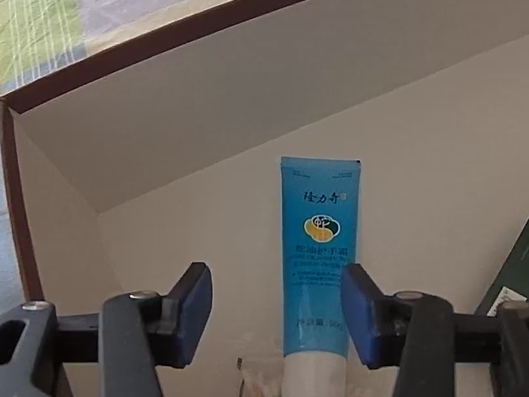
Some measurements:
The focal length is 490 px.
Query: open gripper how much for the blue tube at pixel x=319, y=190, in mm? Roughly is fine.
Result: Somewhere near 37 mm.
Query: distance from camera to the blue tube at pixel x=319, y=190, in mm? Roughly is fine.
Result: Depth: 270 mm.
